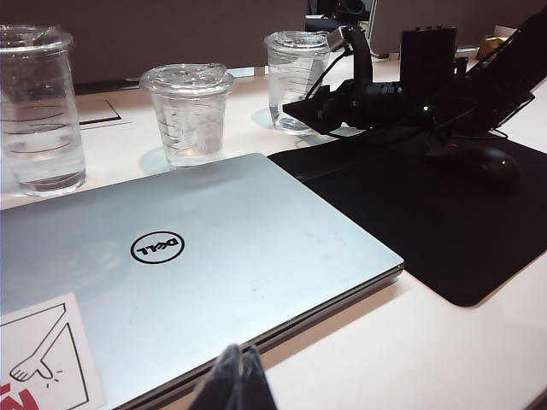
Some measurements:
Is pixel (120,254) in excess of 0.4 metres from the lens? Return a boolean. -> False
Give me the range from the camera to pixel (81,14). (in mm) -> 581 millimetres.
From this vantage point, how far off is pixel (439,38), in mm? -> 438 millimetres.
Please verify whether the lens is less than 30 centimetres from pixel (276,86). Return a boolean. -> False
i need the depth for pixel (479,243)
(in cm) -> 36.3 centimetres.
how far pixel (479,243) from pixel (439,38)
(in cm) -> 23.5 centimetres.
